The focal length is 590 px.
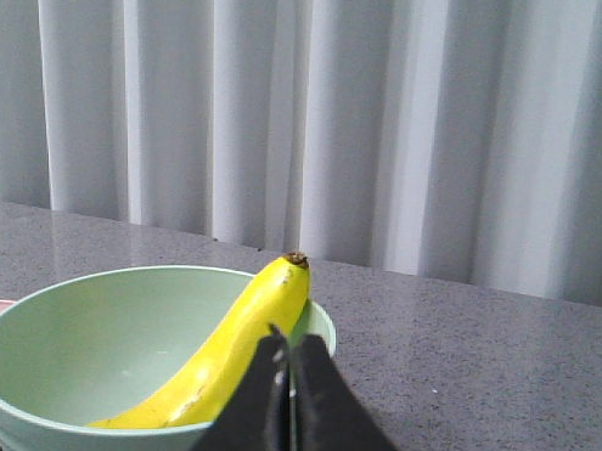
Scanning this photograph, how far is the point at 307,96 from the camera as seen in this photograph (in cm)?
73.8

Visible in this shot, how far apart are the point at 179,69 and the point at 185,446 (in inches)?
25.14

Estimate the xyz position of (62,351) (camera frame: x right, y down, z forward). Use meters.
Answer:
(-0.152, 0.081, 0.381)

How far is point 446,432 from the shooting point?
0.423 m

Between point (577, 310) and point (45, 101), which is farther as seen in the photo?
point (45, 101)

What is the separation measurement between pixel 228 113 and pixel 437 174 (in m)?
0.279

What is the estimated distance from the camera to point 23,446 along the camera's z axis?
263mm

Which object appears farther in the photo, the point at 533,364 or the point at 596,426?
the point at 533,364

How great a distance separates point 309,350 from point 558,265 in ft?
2.086

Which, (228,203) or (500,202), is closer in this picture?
(500,202)

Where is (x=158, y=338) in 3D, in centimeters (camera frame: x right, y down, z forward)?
(-10.1, 8.0, 42.4)

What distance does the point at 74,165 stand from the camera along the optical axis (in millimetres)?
902

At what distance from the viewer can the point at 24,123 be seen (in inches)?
36.77

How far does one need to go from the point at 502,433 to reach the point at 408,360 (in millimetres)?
108

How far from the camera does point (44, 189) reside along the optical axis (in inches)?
37.85

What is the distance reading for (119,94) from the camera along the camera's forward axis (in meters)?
0.869

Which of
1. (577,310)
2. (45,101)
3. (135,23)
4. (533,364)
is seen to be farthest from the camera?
(45,101)

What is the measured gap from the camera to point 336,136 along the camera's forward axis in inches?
28.87

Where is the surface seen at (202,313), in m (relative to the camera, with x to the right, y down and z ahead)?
(-0.071, 0.063, 0.430)

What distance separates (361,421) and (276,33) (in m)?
0.722

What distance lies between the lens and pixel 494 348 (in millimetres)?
548

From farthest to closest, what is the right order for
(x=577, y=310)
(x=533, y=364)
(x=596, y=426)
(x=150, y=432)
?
1. (x=577, y=310)
2. (x=533, y=364)
3. (x=596, y=426)
4. (x=150, y=432)

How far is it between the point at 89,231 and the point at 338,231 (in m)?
0.343
